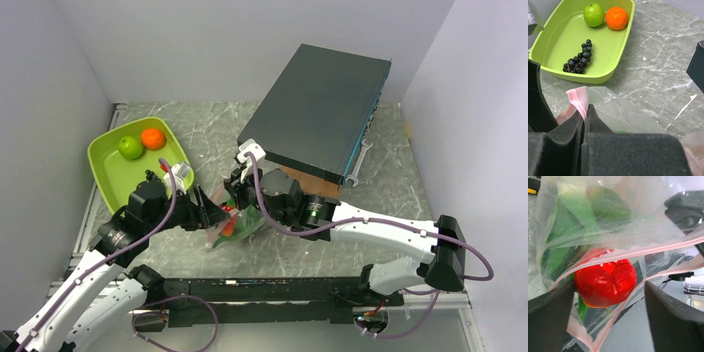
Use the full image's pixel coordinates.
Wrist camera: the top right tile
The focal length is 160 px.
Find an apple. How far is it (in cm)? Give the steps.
Position in the image: (594, 14)
Edges: (584, 20), (603, 10)
Size in pixels = √((603 − 584)² + (20 − 10)²) = 21 px
Actual size ≈ 7.6 cm
Distance from the camera = focal length × actual size ÷ size in pixels = 160 × 7.6 ÷ 21 = 57.9 cm
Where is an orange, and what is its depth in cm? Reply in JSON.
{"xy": [617, 18], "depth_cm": 54.5}
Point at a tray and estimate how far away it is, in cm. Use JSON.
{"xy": [556, 36], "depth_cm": 58.5}
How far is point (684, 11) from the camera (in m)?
0.585
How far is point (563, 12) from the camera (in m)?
0.600
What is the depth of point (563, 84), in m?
0.505
